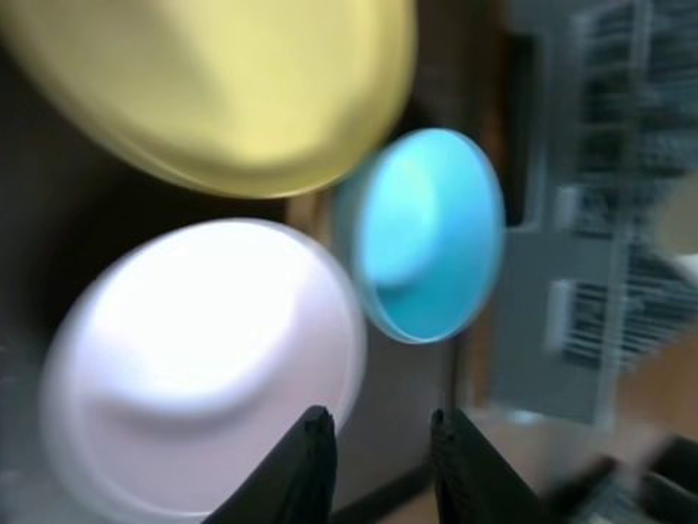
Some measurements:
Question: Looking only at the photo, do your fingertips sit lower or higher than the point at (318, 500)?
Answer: higher

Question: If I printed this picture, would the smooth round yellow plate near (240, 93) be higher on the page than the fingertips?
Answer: yes

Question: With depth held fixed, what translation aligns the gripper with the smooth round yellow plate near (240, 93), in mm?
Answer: left by 64, up by 46

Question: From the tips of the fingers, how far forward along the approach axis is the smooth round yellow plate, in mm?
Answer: 162

